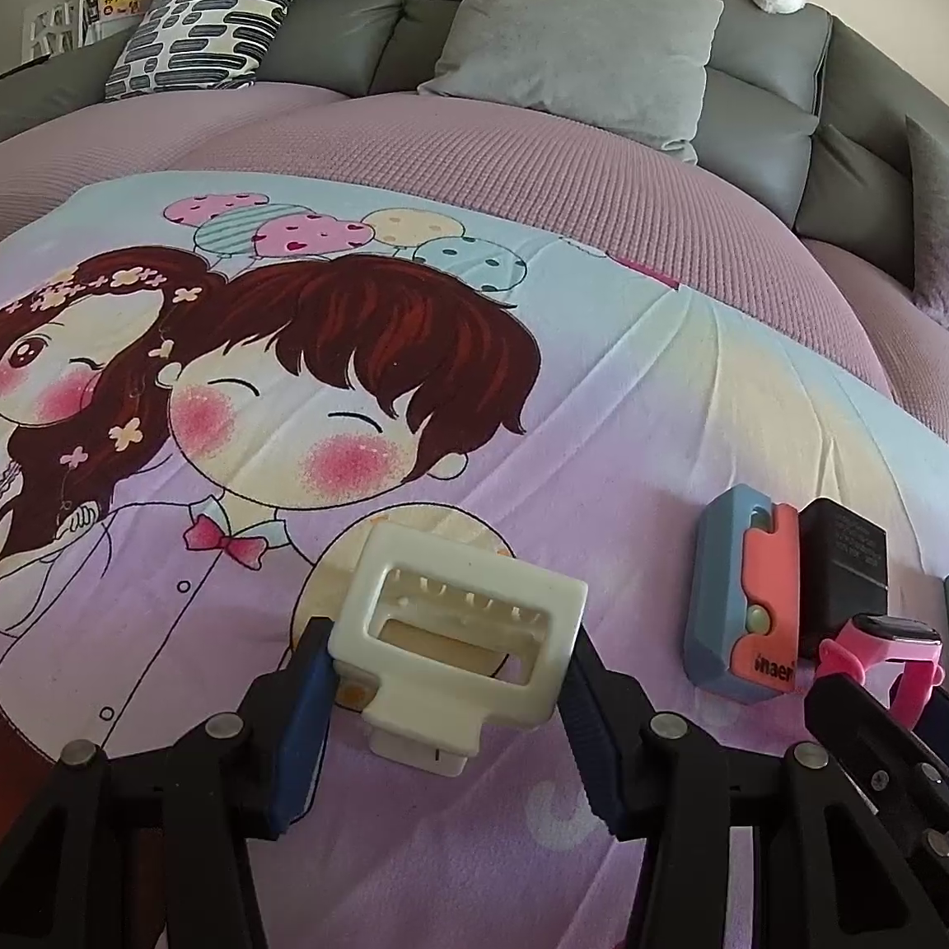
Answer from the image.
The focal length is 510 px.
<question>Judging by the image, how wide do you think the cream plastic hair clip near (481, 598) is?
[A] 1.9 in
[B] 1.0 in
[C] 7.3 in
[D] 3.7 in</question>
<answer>A</answer>
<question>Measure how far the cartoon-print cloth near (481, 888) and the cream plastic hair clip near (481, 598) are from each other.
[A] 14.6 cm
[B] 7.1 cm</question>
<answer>B</answer>
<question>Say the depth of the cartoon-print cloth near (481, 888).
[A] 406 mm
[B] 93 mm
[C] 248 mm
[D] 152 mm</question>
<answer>B</answer>
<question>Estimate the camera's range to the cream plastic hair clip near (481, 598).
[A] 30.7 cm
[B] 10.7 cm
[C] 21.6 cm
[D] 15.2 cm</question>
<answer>B</answer>
